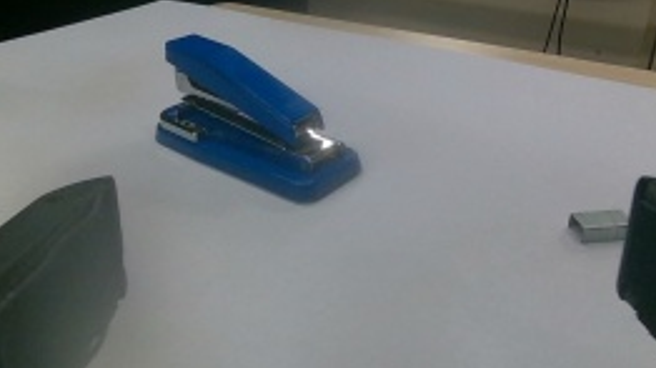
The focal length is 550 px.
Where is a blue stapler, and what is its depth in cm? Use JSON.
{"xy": [244, 126], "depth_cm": 30.6}
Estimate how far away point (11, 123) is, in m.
0.378
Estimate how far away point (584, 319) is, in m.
0.200
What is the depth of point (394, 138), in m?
0.336
